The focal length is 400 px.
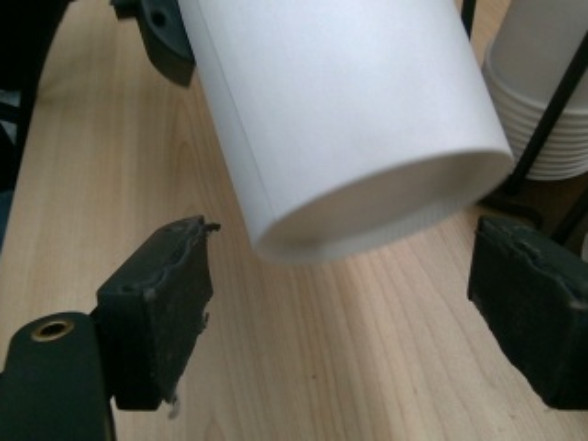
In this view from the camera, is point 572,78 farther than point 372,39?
Yes

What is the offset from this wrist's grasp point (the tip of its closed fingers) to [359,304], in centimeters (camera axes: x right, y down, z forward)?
(2.1, 3.7, 9.4)

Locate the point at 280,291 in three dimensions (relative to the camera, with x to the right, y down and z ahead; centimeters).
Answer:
(-0.7, 3.8, 21.7)

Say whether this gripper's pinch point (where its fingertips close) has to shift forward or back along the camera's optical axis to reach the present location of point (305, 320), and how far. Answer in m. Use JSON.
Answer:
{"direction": "forward", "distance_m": 0.094}

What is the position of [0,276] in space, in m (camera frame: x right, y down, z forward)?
(-0.182, 0.035, 0.253)

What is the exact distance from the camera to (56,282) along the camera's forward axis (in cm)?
24.4

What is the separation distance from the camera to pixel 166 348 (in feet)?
0.231

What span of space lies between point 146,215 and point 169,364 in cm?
20.3

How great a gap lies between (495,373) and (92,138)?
12.12 inches

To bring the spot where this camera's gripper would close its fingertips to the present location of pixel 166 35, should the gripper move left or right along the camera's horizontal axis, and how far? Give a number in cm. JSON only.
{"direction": "left", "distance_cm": 4.3}

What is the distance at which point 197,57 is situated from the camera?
0.092 meters

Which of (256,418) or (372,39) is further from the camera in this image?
(256,418)

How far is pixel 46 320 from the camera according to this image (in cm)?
6.6

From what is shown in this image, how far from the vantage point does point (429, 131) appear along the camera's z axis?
0.072 m

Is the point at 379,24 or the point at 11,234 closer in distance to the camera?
the point at 379,24

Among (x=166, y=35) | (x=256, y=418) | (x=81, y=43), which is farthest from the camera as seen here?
(x=81, y=43)

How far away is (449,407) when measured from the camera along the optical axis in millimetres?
174

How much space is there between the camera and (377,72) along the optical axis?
0.234 ft

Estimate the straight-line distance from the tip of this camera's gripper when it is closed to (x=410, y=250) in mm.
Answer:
118

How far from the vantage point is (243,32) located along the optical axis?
0.253 ft

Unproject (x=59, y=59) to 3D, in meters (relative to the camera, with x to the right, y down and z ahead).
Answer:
(-0.217, -0.149, 0.375)

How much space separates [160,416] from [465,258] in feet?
0.567

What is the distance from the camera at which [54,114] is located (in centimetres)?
33.2

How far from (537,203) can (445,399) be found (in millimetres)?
114

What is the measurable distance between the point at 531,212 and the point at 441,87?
0.170 metres

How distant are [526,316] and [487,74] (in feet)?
0.544

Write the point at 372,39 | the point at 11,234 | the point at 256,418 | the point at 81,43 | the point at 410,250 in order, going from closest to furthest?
the point at 372,39 < the point at 256,418 < the point at 410,250 < the point at 11,234 < the point at 81,43
